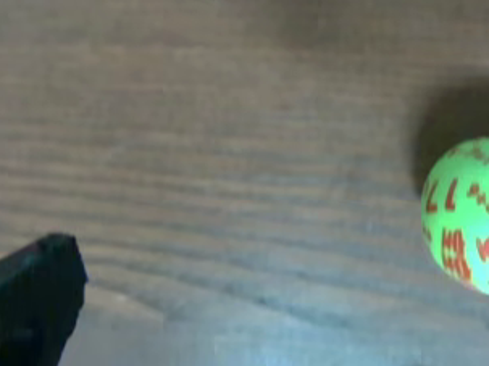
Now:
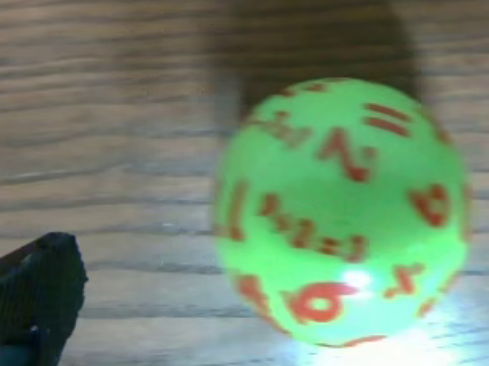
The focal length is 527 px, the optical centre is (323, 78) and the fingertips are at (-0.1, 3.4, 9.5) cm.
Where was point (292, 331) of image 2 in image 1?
[475, 270]
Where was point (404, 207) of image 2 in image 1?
out of view
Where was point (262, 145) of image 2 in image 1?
[466, 162]
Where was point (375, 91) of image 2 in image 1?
out of view
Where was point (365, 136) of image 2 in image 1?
out of view
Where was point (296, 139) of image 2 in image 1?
[487, 159]
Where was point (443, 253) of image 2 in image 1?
out of view
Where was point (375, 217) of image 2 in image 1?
out of view
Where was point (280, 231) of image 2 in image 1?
[478, 204]
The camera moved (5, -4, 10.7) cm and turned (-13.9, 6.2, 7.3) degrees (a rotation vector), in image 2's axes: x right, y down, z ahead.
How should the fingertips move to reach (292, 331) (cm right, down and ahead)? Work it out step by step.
Same point in image 1: (475, 270)
Lens distortion: small
Corrected for the turn = (475, 270) rotated by (13.9, -6.2, -7.3) degrees = (422, 116)
Parallax in y = 116 − 331 = -215 px
Pixels from centre = 116 − 78 = 38 px
Depth = (focal length × move down − pixels from centre × move ahead) ÷ parallax = (527 × (-4) − 38 × 10.7) ÷ (-215) = (-2108 − 406.6) ÷ (-215) = -2514.6 ÷ (-215) = 11.7 cm
Right of the camera = (x − centre x) × depth ÷ focal length = (292 − 323) × 11.7 ÷ 527 = -0.7 cm
Down from the camera = (y − centre y) × depth ÷ focal length = (331 − 78) × 11.7 ÷ 527 = 5.6 cm
Offset = (right, down, depth) − fingertips = (-0.7, 5.6, 11.7) − (-0.1, 3.4, 9.5) = (-0.6, 2.2, 2.2) cm
Would the fingertips close on that exact spot? no
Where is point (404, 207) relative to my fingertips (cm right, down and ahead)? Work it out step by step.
Same point in image 1: out of view, so can't triangulate
Depth by eye ≈ 10.7 cm
Right of the camera = (x − centre x) × depth ÷ focal length = (404 − 323) × 10.7 ÷ 527 = 1.6 cm
Down from the camera = (y − centre y) × depth ÷ focal length = (207 − 78) × 10.7 ÷ 527 = 2.6 cm
Offset = (right, down, depth) − fingertips = (1.6, 2.6, 10.7) − (-0.1, 3.4, 9.5) = (1.7, -0.8, 1.2) cm
Would the fingertips close on that exact spot? maybe
